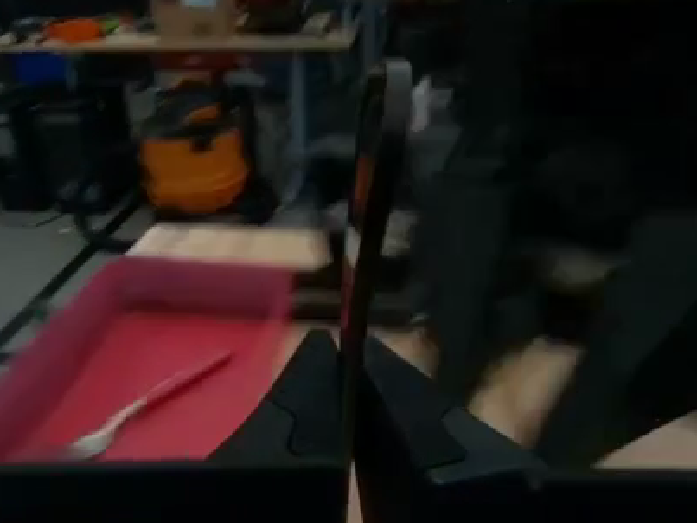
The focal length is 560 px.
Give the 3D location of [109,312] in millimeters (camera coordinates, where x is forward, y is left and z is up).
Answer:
(531, 234, -50)

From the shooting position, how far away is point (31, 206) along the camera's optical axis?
262.8 centimetres

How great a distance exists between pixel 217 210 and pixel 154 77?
4.936 feet

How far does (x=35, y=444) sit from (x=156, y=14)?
2350 mm

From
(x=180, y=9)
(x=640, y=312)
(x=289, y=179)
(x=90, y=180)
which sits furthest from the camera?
(x=289, y=179)

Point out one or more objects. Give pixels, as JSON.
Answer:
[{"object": "dark grey utensil", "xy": [364, 210]}]

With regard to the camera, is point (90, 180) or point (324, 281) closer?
point (324, 281)

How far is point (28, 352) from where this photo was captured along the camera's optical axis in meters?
0.418

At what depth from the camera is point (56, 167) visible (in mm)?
2527

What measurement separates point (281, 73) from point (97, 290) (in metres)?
2.886

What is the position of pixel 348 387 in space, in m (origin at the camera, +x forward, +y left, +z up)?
(0.082, 0.000, -0.018)

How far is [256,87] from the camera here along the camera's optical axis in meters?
3.256

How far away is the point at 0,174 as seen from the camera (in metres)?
2.571

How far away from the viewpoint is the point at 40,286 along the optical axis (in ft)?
6.950

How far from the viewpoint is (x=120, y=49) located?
238.4 cm

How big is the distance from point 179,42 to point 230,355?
224.3 cm

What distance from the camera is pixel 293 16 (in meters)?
2.439

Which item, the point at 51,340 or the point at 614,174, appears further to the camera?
the point at 51,340
